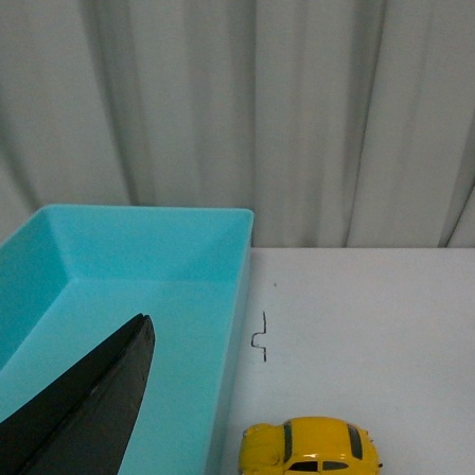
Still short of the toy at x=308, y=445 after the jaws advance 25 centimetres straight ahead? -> nope
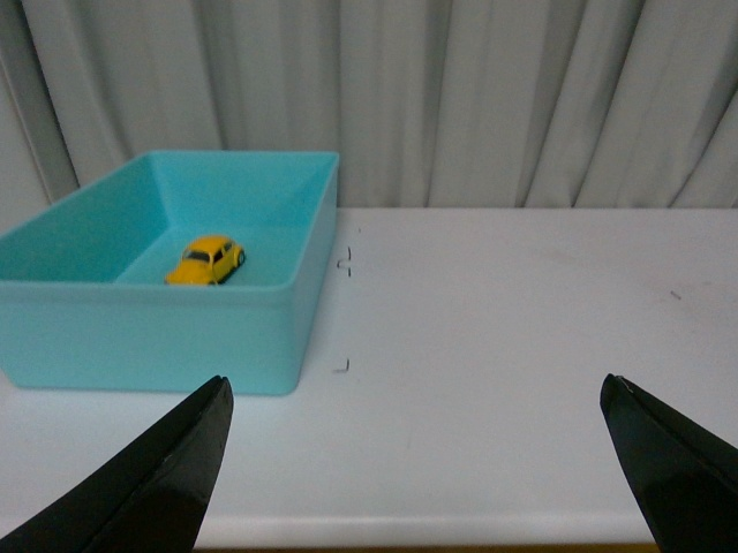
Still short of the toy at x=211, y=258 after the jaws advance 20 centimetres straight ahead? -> yep
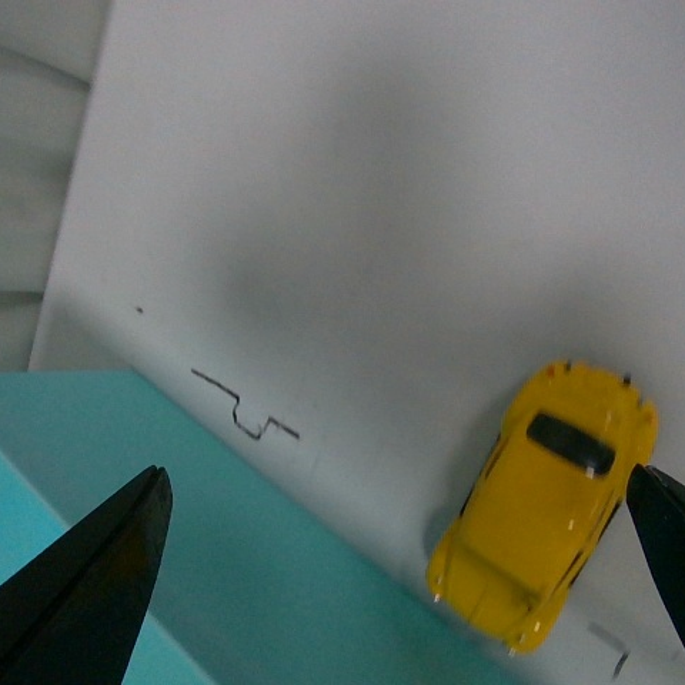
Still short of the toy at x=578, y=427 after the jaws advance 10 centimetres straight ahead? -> nope
